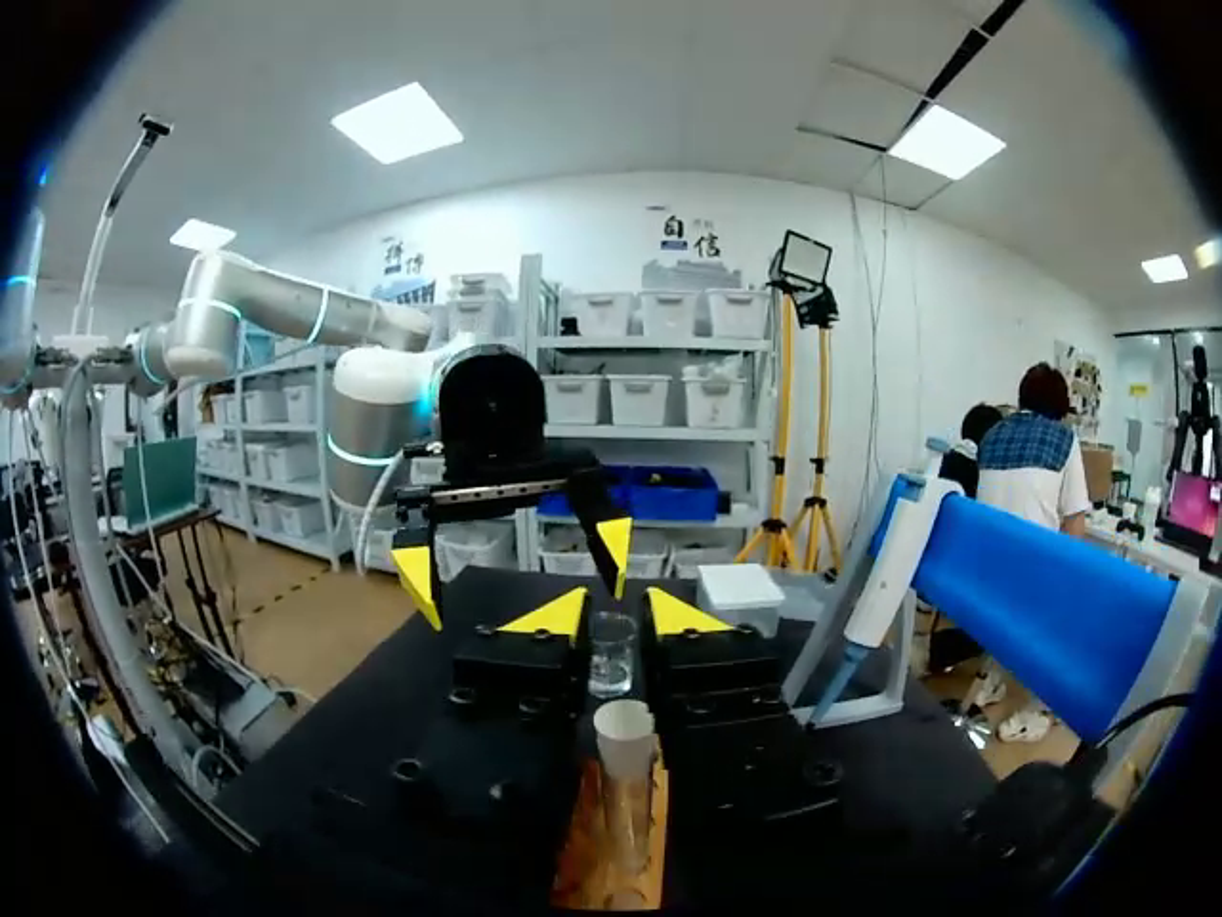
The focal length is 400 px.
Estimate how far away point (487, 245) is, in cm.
233.4
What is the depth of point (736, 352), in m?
1.843
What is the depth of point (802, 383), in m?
2.196
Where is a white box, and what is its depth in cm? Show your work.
Pixel: (638, 396)
Opposite edges: (611, 400), (665, 400)
Size in the image = 665 - 611 = 54 px
True size: about 24.5 cm
Depth = focal length * true size / size in the image = 400 * 24.5 / 54 = 181.5 cm
